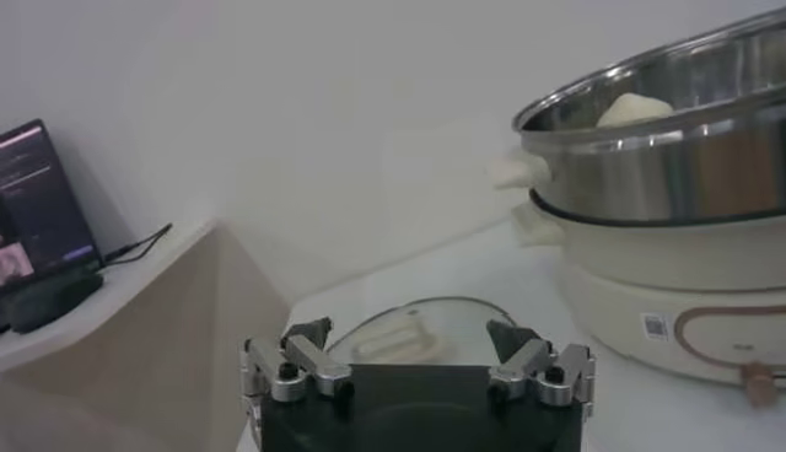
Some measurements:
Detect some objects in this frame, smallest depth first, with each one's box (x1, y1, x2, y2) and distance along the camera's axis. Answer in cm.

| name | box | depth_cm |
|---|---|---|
| stainless steel steamer pot | [513, 9, 786, 226] | 23.5 |
| white electric cooker | [491, 9, 786, 404] | 25.9 |

